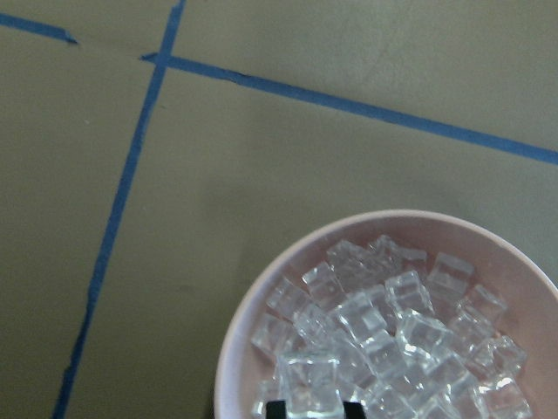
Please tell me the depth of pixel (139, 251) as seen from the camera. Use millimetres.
322
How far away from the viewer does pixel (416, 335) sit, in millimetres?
250
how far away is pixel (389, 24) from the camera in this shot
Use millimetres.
330
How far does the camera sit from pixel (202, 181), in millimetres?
325
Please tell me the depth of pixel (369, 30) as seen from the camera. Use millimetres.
330
